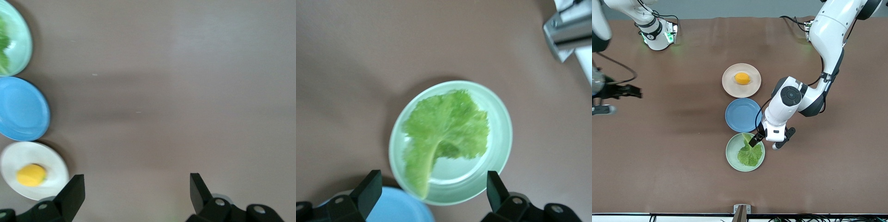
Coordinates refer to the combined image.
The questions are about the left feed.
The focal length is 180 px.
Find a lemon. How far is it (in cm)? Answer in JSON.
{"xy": [31, 174], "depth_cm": 54.2}
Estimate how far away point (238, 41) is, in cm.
43.1
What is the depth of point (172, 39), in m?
0.45
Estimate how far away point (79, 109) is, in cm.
52.5
